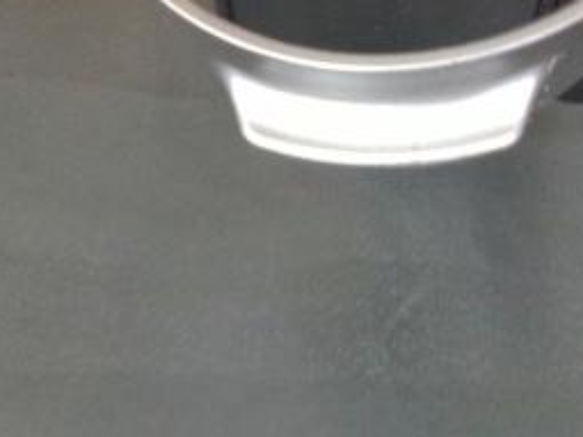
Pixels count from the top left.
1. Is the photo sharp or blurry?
The photo is blurry, with soft edges and little fine detail.
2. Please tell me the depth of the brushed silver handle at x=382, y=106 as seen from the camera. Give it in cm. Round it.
approximately 12 cm
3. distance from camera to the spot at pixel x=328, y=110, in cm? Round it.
approximately 13 cm
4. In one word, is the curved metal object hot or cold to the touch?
Unknown
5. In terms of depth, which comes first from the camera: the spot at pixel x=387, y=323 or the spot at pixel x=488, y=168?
the spot at pixel x=387, y=323
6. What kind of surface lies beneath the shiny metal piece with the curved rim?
A dark grey surface
